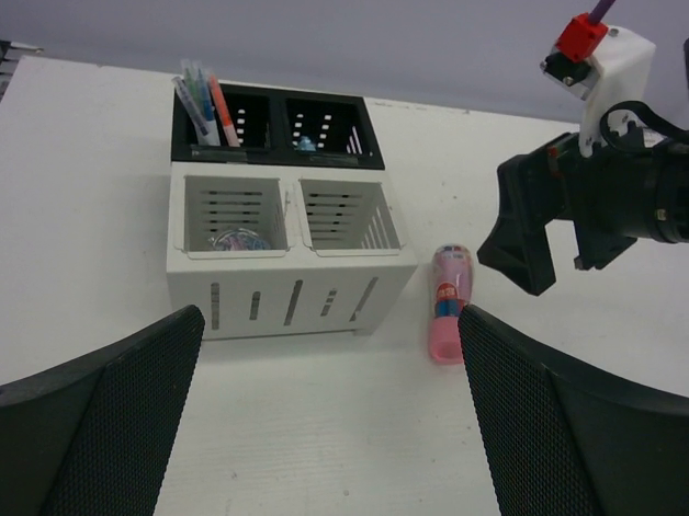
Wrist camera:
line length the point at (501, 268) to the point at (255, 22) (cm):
50.2
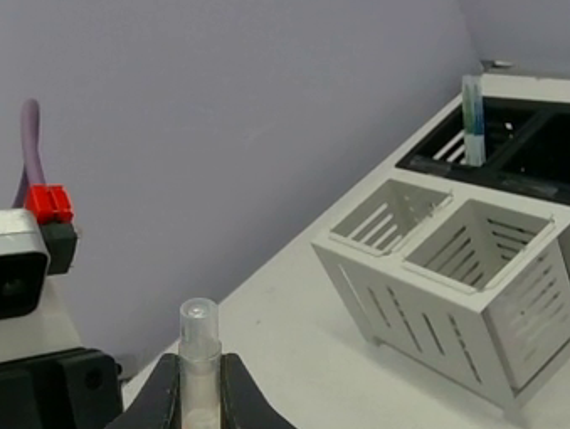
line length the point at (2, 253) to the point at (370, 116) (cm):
75.3
